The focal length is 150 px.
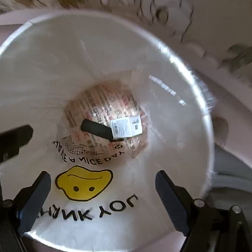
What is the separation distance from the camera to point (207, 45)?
99 millimetres

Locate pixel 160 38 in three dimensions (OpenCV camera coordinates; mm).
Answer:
(36, -84, 123)

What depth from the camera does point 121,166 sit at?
298 mm

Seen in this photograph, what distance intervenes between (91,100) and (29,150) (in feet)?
0.701

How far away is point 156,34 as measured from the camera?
0.393 ft

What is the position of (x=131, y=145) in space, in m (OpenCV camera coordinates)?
(0.013, 0.049, 0.374)

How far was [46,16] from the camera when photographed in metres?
0.091

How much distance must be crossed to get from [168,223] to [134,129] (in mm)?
246

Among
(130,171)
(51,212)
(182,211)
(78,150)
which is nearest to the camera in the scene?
(182,211)

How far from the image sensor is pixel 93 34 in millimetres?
115

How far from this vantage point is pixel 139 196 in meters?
0.191

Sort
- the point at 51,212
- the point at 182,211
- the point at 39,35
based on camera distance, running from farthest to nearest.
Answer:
the point at 51,212 → the point at 39,35 → the point at 182,211

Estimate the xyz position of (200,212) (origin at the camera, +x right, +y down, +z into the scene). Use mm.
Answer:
(44, 46, 65)

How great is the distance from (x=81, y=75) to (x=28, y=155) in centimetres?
16.5

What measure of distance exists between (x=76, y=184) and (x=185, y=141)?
193 mm

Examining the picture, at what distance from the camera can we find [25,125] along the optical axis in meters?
0.095

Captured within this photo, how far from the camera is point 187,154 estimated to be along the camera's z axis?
0.445ft

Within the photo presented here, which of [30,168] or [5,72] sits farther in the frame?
[30,168]

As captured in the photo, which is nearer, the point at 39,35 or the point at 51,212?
the point at 39,35

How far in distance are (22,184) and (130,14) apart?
24.0cm

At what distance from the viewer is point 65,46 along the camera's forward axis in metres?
0.142

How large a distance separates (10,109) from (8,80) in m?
0.045

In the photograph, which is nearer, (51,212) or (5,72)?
(5,72)
